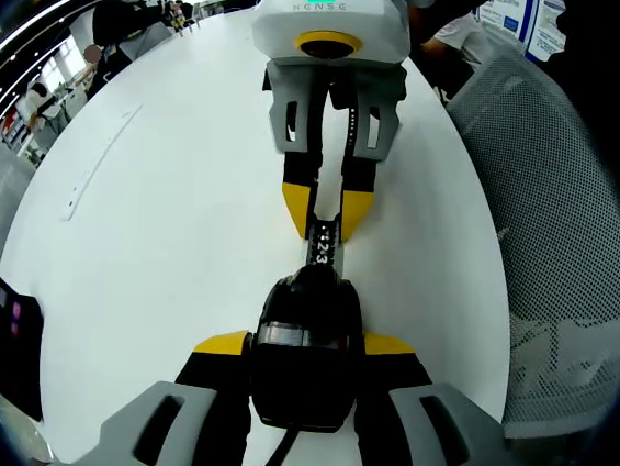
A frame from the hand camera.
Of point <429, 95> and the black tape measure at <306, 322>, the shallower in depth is the black tape measure at <306, 322>.
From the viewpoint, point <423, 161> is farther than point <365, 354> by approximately 142 mm.
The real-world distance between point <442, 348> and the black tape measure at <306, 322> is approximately 131 mm.
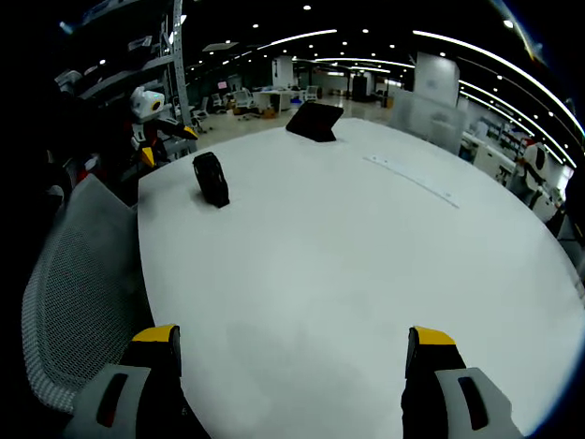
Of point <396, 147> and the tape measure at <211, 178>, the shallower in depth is the tape measure at <211, 178>.
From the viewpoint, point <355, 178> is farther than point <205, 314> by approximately 209 mm.
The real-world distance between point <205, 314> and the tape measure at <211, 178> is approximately 238 mm.
